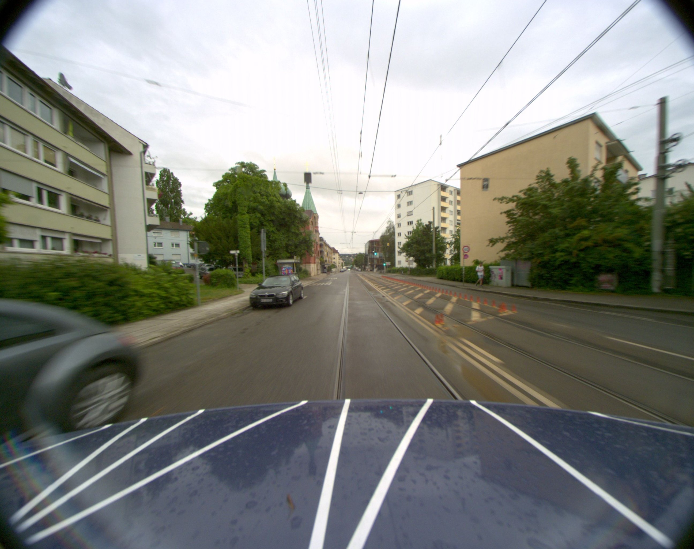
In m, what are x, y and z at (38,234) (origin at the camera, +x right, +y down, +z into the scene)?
(-18.62, -2.53, 14.65)

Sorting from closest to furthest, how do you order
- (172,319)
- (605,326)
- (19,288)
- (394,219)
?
(19,288) → (605,326) → (172,319) → (394,219)

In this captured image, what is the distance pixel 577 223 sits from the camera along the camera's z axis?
14.2 m

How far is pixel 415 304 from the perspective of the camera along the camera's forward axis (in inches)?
429

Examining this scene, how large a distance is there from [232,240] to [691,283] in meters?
31.2

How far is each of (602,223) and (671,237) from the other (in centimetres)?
382

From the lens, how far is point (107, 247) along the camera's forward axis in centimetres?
2130

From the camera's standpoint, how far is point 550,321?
25.3 feet

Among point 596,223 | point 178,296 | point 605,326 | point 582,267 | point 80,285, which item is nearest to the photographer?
point 80,285

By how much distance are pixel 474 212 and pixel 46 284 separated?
1140 inches

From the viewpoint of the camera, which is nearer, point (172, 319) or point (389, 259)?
point (172, 319)

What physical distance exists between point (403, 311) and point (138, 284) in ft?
31.8

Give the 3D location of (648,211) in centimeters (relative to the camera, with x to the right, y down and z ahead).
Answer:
(1595, -350, 1296)

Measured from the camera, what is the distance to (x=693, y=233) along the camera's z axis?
1065 cm

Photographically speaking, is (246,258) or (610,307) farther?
(246,258)

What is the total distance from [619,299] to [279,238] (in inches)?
1226

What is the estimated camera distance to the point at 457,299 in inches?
501

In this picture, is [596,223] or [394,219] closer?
[596,223]

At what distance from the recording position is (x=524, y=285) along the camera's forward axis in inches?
694

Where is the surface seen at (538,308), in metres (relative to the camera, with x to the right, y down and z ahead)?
(7.79, 1.28, 9.97)

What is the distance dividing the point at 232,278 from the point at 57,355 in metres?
18.4

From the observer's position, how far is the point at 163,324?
785 centimetres

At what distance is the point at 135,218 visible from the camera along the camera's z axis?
24.2 meters
